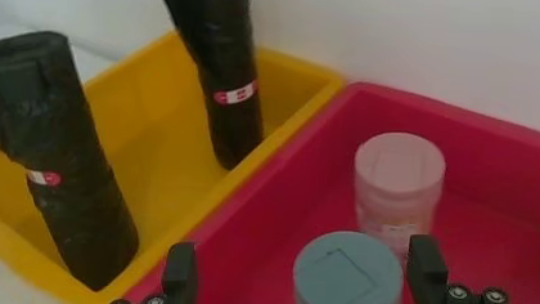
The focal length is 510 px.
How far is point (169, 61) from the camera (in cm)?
45.2
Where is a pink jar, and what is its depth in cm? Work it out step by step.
Location: (399, 166)
Edge pixels: (356, 197), (439, 197)
Apparent size = 439 − 356 = 83 px
Actual size ≈ 4.5 cm
Distance from the camera = focal length × actual size / apparent size = 510 × 4.5 / 83 = 27.7 cm
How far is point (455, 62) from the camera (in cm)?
32.8
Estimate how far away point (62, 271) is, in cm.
25.9
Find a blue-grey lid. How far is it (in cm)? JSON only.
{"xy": [347, 273], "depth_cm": 22.8}
